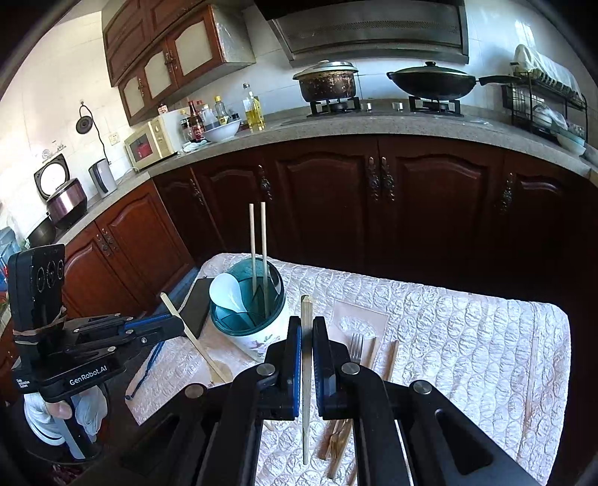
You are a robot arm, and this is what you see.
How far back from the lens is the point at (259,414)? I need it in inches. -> 2.5 inches
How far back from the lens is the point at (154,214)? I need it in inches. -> 43.8 inches
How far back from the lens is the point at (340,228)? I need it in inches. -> 32.7 inches
